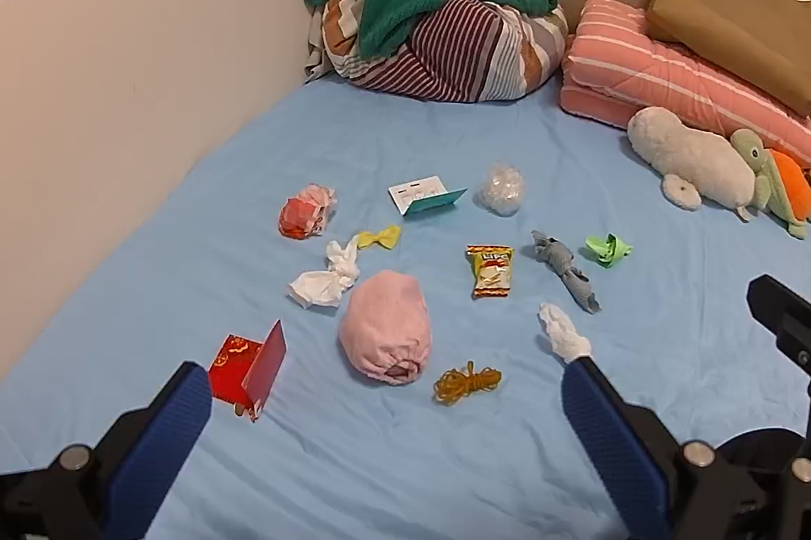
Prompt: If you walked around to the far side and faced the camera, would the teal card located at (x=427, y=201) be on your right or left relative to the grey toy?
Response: Right.

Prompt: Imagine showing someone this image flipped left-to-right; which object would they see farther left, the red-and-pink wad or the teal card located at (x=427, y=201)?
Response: The teal card.

